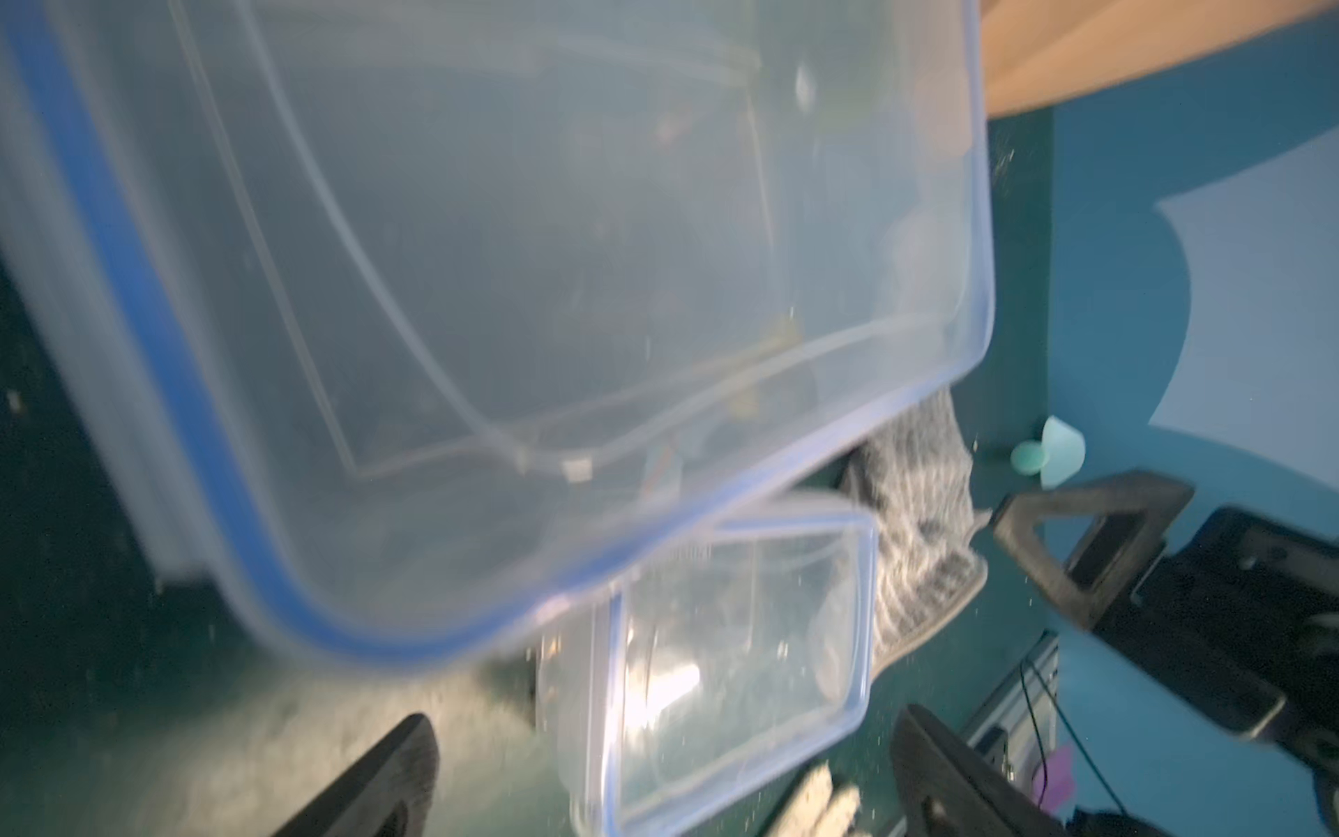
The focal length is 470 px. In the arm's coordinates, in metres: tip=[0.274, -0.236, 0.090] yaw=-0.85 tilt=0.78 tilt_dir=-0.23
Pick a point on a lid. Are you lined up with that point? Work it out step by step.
Lid: pixel (471, 286)
Where the gripper would land, going straight down: (583, 652)
Error right in the image ≈ -0.013 m
Error up in the image ≈ 0.095 m
Image right, in the arm's axes = (cos(yaw), sin(yaw)) = (cos(-0.85), sin(-0.85)) = (0.660, -0.751)
Image up, in the arm's axes = (-sin(yaw), cos(yaw)) = (0.751, 0.660)
Move = error right × image right + error up × image up = -0.013 × (0.660, -0.751) + 0.095 × (0.751, 0.660) = (0.063, 0.072) m
Goal = tip + move = (0.274, -0.236) + (0.063, 0.072) = (0.337, -0.164) m
Length of the move = √(0.063² + 0.072²) = 0.096 m
Lined up (within 0.02 m)? 0.096 ≥ 0.02, so no
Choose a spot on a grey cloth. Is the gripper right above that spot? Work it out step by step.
Grey cloth: pixel (909, 472)
Where the gripper would land, going straight down: (583, 652)
Error right in the image ≈ 0.248 m
Error up in the image ≈ 0.025 m
Image right, in the arm's axes = (cos(yaw), sin(yaw)) = (cos(-0.85), sin(-0.85)) = (0.660, -0.751)
Image up, in the arm's axes = (-sin(yaw), cos(yaw)) = (0.751, 0.660)
Move = error right × image right + error up × image up = 0.248 × (0.660, -0.751) + 0.025 × (0.751, 0.660) = (0.182, -0.170) m
Goal = tip + move = (0.274, -0.236) + (0.182, -0.170) = (0.456, -0.406) m
Length of the move = √(0.182² + (-0.170)²) = 0.249 m
Lined up (within 0.02 m)? 0.249 ≥ 0.02, so no
